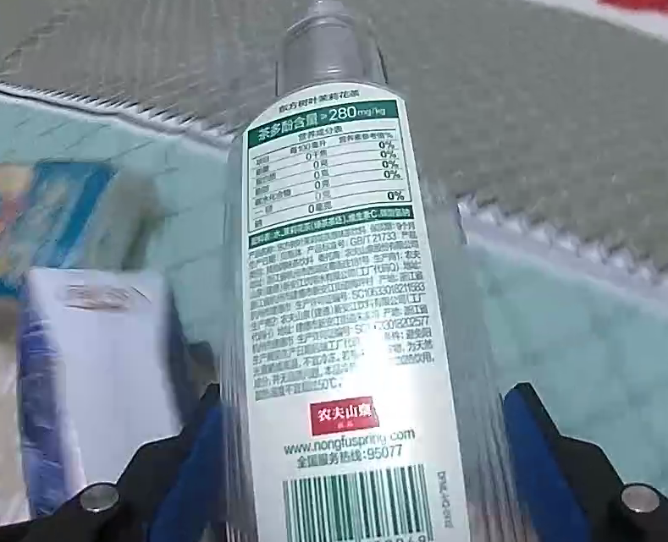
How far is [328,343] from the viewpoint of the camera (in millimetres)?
100

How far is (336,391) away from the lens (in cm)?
9.5

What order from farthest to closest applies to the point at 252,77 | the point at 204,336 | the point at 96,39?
1. the point at 96,39
2. the point at 252,77
3. the point at 204,336

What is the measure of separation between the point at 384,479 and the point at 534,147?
156 mm

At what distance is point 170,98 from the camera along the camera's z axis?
0.834 ft

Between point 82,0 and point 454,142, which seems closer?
point 454,142

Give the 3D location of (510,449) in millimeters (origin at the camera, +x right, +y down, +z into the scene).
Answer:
(35, 36, 97)

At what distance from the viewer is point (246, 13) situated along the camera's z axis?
288mm

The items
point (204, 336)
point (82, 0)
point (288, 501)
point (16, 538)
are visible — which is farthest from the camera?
point (82, 0)

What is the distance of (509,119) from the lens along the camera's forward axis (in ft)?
0.672

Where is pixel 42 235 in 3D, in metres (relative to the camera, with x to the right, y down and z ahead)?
(-0.109, -0.013, 0.173)

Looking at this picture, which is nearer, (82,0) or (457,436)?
(457,436)

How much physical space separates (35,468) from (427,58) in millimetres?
230

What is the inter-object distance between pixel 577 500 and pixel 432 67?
0.208 meters

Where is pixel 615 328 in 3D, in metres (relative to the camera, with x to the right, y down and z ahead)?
(0.091, 0.019, 0.151)

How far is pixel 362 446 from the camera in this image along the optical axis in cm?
9.0

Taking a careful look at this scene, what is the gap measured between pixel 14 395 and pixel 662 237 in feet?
0.849

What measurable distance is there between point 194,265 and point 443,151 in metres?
0.107

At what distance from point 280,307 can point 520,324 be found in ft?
0.290

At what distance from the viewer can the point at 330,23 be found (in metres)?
0.172

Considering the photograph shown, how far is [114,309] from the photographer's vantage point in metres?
0.127

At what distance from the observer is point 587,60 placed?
0.219m

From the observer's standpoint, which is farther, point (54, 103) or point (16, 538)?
point (54, 103)
